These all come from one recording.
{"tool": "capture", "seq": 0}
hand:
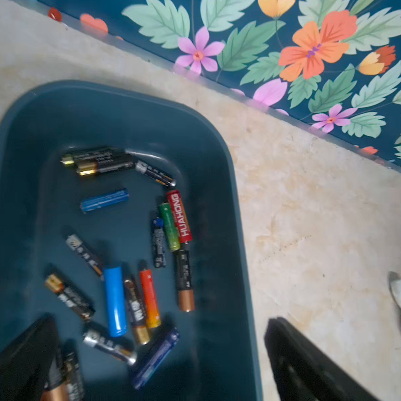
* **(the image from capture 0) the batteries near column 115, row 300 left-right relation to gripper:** Left
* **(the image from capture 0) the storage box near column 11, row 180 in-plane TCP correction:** Left: 4.1 inches and up: 1.3 inches
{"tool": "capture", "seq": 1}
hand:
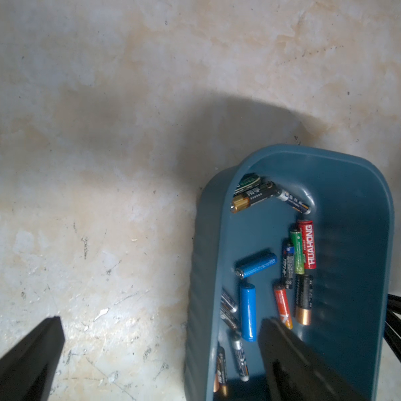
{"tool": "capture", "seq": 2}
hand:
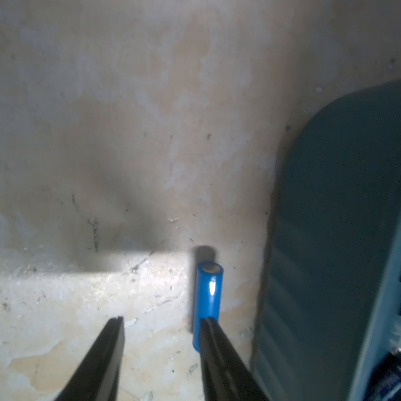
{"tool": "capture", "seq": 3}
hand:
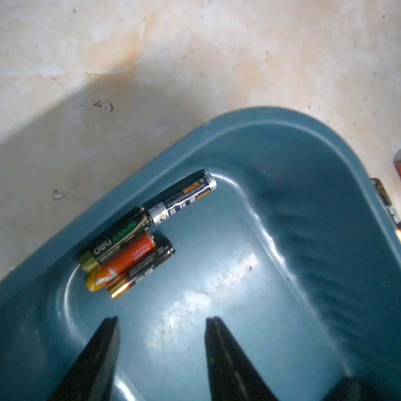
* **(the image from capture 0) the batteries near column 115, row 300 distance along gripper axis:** 2.5 inches
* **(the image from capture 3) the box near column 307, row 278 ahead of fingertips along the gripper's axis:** 2.0 inches
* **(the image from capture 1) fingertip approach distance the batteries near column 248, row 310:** 3.3 inches
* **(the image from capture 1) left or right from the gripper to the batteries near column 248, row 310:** Right
